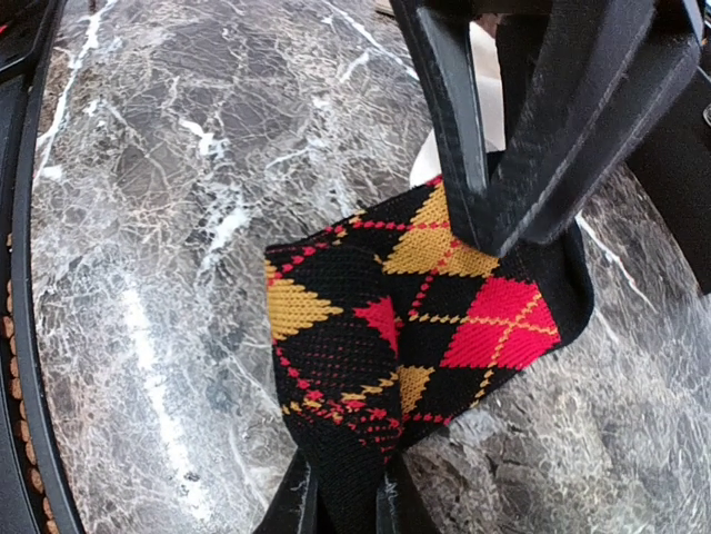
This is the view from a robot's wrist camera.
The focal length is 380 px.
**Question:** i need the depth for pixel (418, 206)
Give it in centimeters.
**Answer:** 11.9

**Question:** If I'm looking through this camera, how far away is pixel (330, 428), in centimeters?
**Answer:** 7.5

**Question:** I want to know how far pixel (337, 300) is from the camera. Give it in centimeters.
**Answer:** 8.4

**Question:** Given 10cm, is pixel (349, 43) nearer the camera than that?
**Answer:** no

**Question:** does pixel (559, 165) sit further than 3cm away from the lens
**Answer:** yes

